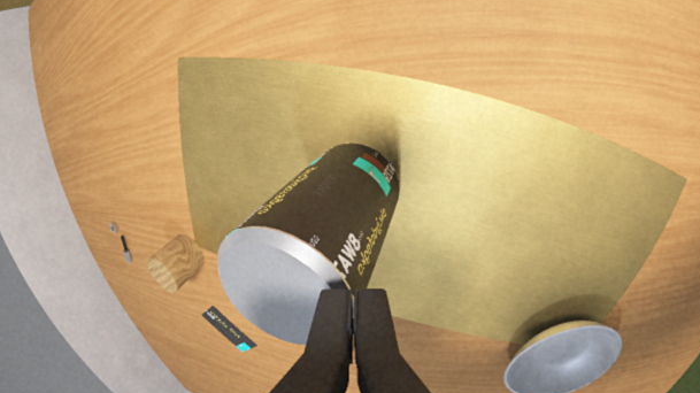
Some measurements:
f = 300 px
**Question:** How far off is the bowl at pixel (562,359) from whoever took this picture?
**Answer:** around 232 mm

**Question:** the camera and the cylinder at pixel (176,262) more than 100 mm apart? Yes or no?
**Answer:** yes

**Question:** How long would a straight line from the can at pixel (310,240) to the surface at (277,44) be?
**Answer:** around 156 mm

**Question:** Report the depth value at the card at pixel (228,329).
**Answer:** around 381 mm

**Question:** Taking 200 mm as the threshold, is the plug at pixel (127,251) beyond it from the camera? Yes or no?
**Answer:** yes

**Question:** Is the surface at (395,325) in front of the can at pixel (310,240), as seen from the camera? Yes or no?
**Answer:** no

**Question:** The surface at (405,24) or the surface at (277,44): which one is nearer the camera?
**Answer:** the surface at (405,24)

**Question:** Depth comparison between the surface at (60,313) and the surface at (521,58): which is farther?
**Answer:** the surface at (60,313)

